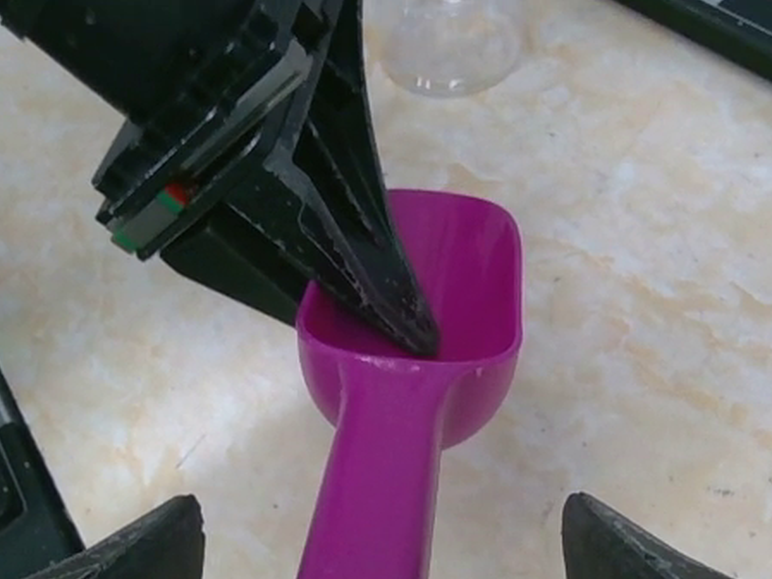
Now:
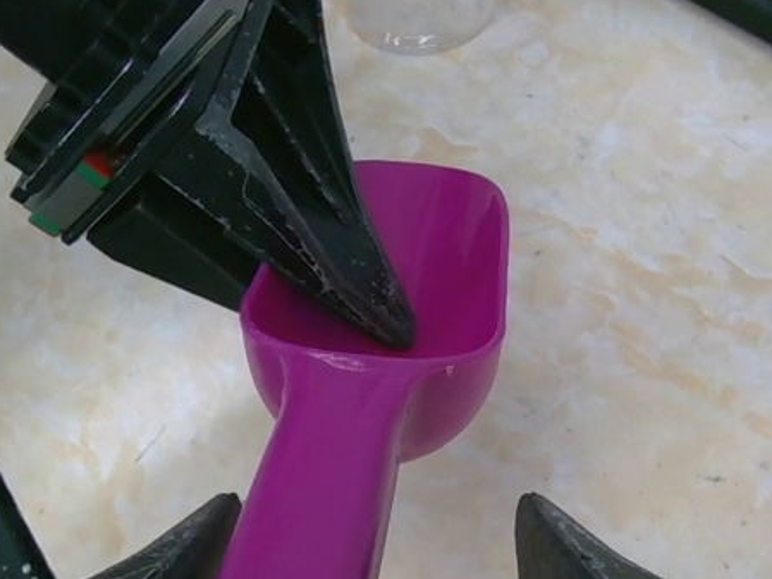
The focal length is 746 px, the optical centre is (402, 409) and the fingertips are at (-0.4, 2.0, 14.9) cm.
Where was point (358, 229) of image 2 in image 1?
[391, 252]
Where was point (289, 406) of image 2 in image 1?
[349, 403]
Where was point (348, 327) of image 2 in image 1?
[381, 337]
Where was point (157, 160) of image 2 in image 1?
[227, 191]
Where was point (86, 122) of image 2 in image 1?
[172, 159]
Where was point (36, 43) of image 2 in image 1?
[130, 93]
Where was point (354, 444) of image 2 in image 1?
[406, 440]
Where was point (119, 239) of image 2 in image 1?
[188, 257]
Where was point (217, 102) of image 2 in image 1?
[281, 144]
